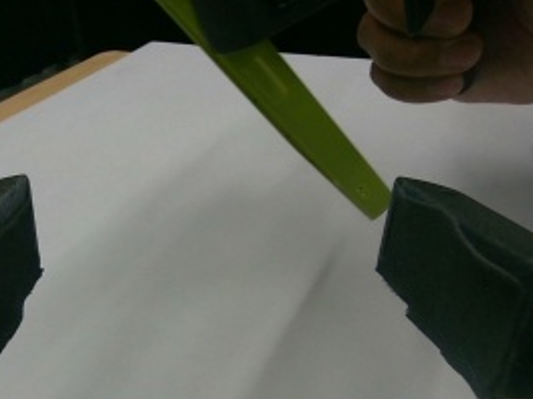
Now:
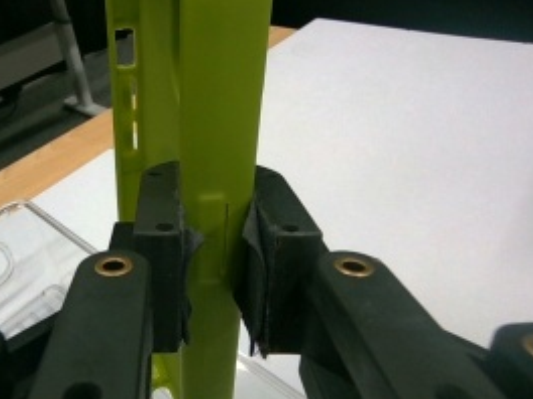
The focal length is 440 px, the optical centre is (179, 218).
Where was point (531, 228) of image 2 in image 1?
[258, 222]
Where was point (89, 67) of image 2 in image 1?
hidden
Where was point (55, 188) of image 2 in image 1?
out of view
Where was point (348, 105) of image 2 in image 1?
[144, 119]
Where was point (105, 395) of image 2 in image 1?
on the gripper
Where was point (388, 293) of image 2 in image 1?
on the gripper
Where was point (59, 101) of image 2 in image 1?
out of view
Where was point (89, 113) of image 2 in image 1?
out of view
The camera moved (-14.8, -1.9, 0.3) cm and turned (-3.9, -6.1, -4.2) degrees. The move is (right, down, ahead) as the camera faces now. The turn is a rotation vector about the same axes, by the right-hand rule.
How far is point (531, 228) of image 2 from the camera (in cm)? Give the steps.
In image 1: (258, 222)
Lens distortion: small
Without the rotation = (258, 222) rotated by (3.9, 6.1, 4.2) degrees = (308, 199)
Disparity in x = 308 − 531 = -223 px
Pixels from centre = 308 − 179 = 129 px
Depth = (focal length × move right − pixels from centre × move ahead) ÷ disparity = (440 × (-14.8) − 129 × 0.3) ÷ (-223) = (-6512 − 38.7) ÷ (-223) = -6550.7 ÷ (-223) = 29.4 cm
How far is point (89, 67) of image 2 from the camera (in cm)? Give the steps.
In image 1: hidden, so can't triangulate
Depth ≈ 225.8 cm
